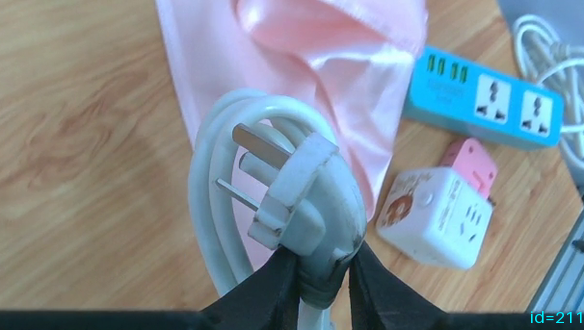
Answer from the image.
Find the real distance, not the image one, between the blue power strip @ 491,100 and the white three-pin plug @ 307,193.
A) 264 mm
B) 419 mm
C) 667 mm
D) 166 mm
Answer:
A
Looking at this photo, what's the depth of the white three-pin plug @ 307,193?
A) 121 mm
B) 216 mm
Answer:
A
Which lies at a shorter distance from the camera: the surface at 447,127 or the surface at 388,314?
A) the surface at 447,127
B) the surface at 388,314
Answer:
B
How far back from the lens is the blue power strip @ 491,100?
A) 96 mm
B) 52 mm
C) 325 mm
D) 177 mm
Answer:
C
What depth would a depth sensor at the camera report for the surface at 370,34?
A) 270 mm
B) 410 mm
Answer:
A
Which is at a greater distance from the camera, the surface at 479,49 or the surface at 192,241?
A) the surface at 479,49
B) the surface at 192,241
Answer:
A
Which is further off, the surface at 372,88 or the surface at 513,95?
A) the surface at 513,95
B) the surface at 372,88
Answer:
A
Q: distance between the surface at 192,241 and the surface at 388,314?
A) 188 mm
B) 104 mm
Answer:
A
